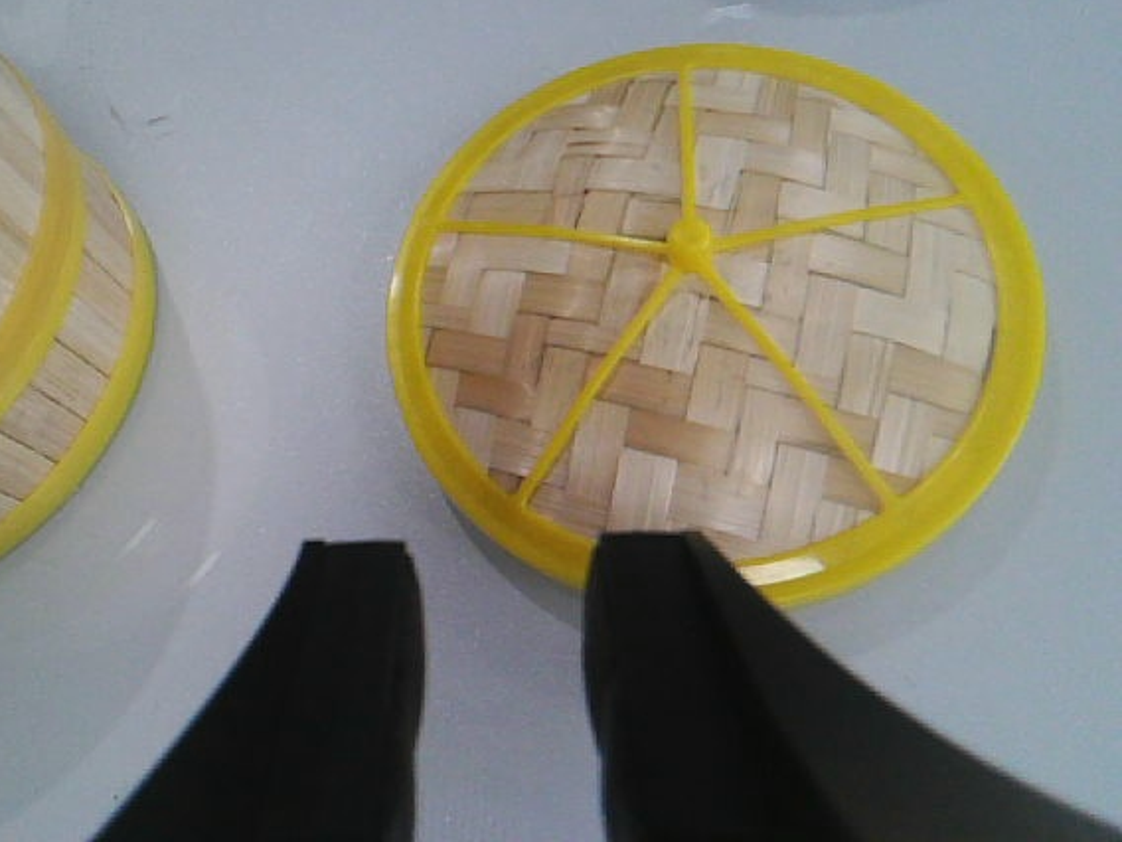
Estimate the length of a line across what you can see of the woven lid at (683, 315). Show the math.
Real span ≈ 21.5 cm
Edge pixels: (396, 289), (1039, 349)
Apparent span = sqrt((1039 - 396)^2 + (349 - 289)^2) = 646 px
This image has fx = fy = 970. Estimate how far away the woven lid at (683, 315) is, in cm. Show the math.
Distance = focal length * real span / apparent span = 970 * 21.5 / 646 = 32.3 cm
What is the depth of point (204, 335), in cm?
39.4
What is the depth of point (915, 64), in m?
0.390
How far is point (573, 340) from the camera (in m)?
0.325
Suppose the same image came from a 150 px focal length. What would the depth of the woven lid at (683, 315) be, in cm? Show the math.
Distance = focal length * real span / apparent span = 150 * 21.5 / 646 = 5.0 cm
